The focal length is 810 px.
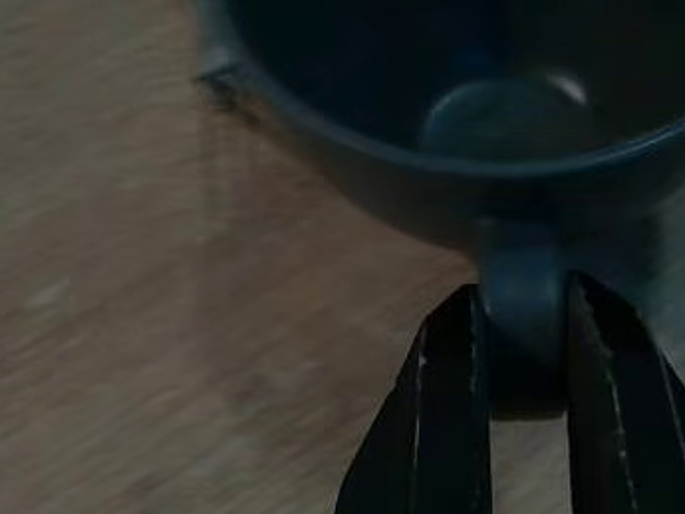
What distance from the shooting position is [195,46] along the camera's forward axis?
0.729 feet

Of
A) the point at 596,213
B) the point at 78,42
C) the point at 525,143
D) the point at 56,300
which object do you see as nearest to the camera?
the point at 596,213

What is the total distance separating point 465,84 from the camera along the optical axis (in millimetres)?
171

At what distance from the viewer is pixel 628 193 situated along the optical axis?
0.098 m

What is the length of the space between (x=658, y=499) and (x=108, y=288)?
142 millimetres

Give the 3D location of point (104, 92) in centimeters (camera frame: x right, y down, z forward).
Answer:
(-6.1, -4.3, 22.1)

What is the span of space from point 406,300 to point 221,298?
39 mm

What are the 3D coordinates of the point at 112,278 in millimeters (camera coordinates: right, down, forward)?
(-49, 4, 187)

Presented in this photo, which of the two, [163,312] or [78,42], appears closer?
[163,312]

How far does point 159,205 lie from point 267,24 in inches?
2.95

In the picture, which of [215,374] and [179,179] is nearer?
[215,374]

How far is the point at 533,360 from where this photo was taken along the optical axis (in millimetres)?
100

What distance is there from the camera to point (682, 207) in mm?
159

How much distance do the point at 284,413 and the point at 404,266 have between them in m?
0.037

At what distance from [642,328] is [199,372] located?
10.0 cm

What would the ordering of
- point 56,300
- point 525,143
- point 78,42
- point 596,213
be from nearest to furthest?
point 596,213
point 525,143
point 56,300
point 78,42

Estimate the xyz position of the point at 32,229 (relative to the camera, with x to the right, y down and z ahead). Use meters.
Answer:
(-0.071, -0.007, 0.201)

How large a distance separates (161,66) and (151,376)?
90mm

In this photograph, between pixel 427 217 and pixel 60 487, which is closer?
pixel 427 217

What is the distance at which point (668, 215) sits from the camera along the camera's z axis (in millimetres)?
159

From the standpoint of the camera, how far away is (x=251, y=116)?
204mm

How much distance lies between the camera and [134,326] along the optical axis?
17.9cm

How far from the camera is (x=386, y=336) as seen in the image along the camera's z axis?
162 millimetres
